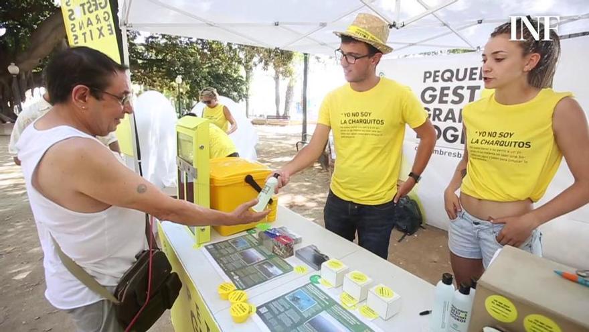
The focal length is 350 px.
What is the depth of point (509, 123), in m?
1.19
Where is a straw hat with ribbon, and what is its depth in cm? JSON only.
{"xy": [369, 31], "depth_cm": 142.6}
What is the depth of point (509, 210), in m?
1.20
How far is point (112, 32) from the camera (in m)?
2.12
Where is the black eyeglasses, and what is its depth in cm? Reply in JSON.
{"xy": [120, 98], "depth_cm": 107.0}
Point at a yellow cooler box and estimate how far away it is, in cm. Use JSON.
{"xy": [235, 187], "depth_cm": 141.4}
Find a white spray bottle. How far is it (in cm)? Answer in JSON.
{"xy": [266, 193], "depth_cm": 132.3}
